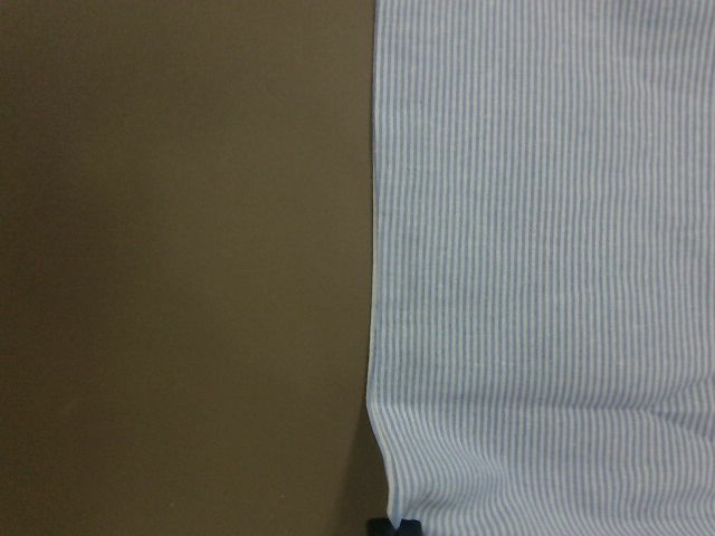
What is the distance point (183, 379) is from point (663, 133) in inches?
7.66

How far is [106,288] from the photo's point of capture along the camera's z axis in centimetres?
18.5

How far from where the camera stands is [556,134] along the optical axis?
7.44 inches

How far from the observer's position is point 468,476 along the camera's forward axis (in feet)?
0.573

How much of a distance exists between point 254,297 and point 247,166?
0.155ft

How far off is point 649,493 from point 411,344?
0.098 metres

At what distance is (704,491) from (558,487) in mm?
53

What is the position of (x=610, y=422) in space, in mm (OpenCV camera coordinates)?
(90, 54, 184)

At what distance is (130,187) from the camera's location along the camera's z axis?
18.6 centimetres

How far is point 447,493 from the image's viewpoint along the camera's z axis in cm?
17.1

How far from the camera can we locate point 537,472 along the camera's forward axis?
0.184m

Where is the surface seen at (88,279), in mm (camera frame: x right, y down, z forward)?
(-96, 3, 185)

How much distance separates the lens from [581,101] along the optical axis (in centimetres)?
19.0

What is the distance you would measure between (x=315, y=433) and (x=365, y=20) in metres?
0.150

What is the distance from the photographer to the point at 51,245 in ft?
0.609

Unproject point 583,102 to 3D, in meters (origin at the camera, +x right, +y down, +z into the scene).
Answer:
(0.082, -0.062, 0.190)

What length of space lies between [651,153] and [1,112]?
237 millimetres

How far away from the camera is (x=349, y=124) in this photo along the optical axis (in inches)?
7.41
